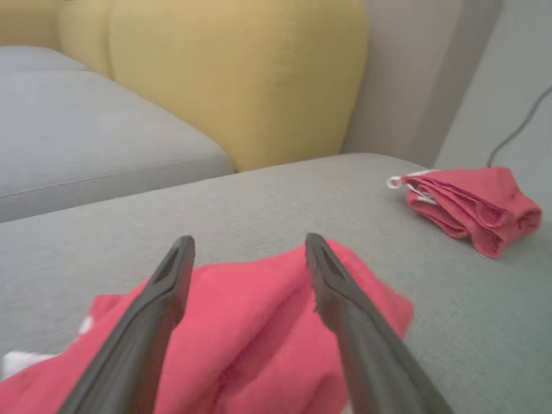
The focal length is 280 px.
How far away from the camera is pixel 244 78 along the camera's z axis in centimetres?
61.1

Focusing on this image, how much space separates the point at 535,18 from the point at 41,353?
1011 millimetres

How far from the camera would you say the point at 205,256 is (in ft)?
0.828

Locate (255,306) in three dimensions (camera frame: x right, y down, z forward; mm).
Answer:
(-10, 47, 129)

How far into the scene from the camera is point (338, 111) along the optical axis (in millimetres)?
715

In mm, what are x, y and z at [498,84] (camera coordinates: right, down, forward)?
(551, -304, 738)

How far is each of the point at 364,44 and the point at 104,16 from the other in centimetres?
123.1

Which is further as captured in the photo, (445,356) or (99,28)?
(99,28)

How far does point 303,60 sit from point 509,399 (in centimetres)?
57.6

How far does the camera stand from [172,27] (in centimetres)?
78.0

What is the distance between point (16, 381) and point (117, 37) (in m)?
1.379

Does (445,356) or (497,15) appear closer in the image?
(445,356)

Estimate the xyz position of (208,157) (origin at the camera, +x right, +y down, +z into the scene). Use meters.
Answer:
(-0.146, -0.106, 0.600)

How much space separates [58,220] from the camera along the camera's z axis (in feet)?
0.911

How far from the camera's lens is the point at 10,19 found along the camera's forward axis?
1763 millimetres

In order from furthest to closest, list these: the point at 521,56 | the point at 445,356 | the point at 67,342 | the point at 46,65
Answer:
the point at 46,65 → the point at 521,56 → the point at 445,356 → the point at 67,342

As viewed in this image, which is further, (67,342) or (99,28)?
(99,28)

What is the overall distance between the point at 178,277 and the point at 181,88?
2.768 feet

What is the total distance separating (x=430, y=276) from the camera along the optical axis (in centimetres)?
28.5

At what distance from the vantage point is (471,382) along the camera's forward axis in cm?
20.0

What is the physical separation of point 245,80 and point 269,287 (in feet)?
1.856

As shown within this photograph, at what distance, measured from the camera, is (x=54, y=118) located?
0.557 meters

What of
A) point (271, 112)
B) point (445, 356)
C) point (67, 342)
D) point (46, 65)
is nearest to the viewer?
point (67, 342)
